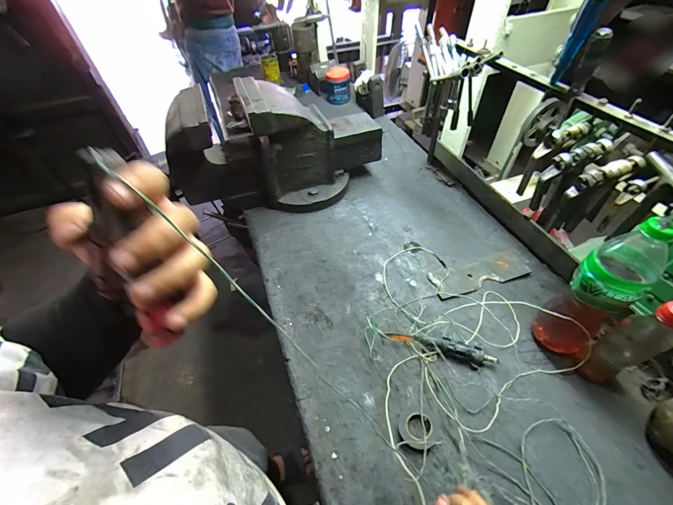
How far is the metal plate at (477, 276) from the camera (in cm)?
65.0
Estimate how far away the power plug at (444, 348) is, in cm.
53.4
